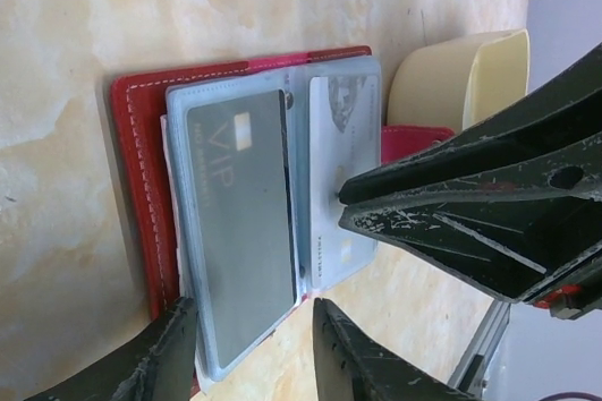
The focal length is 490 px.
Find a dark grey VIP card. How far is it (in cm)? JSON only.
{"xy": [236, 127], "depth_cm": 15.3}
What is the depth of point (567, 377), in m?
0.75
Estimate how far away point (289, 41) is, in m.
0.19
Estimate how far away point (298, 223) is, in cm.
19.5
